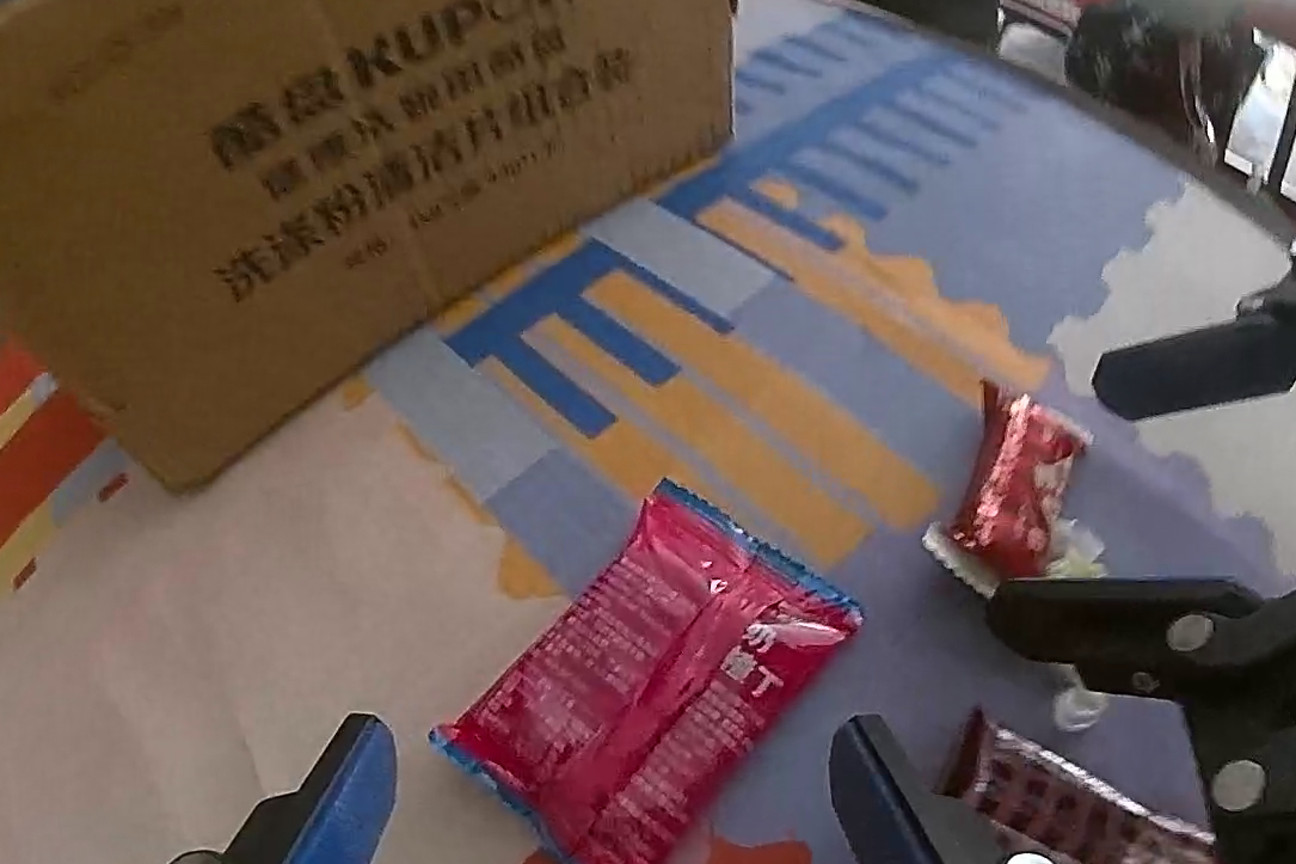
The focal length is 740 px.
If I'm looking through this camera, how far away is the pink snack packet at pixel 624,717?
~13.9 cm

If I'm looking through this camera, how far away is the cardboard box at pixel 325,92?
~14.2 cm

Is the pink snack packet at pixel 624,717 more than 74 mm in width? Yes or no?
No

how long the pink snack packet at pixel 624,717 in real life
~7.7 cm

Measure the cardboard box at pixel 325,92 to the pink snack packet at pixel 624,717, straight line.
~15.7 cm

